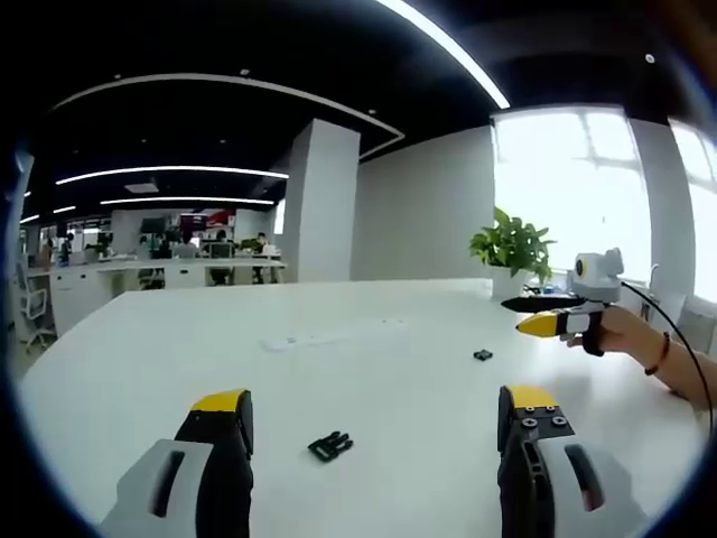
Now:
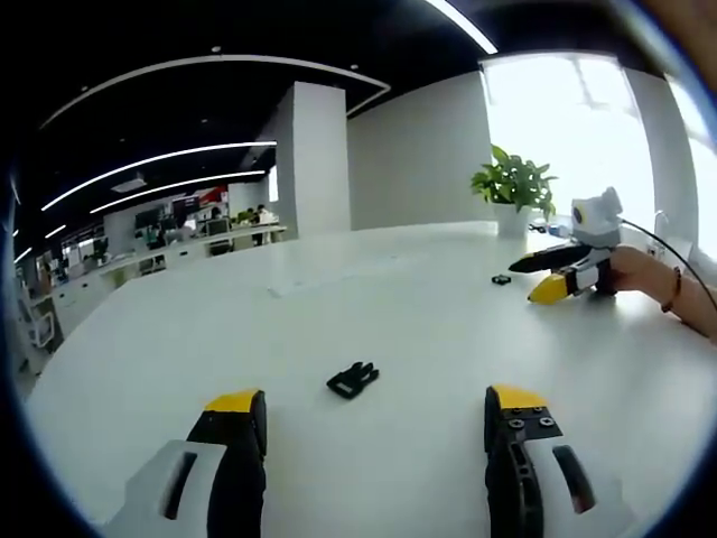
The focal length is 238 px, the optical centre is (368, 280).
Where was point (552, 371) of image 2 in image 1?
hidden
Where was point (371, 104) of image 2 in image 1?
[383, 151]
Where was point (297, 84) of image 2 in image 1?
[316, 121]
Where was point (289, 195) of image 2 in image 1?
[294, 232]
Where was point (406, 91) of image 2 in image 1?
[418, 141]
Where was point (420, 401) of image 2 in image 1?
[387, 471]
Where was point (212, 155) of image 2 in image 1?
[225, 177]
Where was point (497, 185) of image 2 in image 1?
[496, 248]
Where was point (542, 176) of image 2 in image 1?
[541, 239]
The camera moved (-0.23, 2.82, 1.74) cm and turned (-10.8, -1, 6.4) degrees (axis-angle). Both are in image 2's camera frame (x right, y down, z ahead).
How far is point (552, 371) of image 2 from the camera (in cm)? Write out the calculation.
In image 1: hidden, so can't triangulate
Estimated depth ≈ 11.3 cm
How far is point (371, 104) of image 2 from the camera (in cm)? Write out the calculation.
In image 1: (383, 151)
Lens distortion: too large to triangulate
Estimated depth ≈ 277.8 cm
